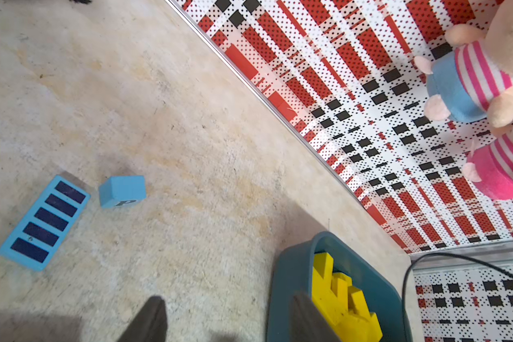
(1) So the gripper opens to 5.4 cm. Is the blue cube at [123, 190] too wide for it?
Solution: no
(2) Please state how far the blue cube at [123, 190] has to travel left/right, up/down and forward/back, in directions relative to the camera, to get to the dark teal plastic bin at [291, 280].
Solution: 15.5 cm right, then 10.3 cm down, then 8.1 cm forward
